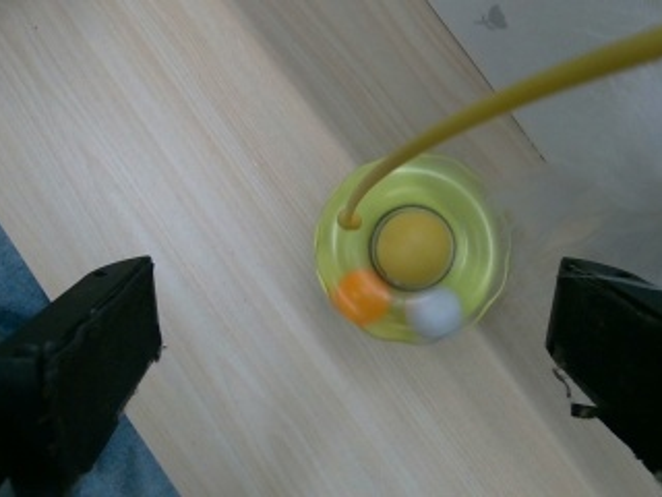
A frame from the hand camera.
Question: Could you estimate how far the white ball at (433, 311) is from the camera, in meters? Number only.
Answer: 0.197

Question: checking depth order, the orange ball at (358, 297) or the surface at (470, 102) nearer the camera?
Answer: orange ball at (358, 297)

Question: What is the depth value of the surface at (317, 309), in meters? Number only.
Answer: 0.252

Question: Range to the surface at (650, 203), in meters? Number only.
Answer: 0.241

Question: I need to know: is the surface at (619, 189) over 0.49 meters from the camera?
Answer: no

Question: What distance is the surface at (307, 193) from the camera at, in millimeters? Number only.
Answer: 253

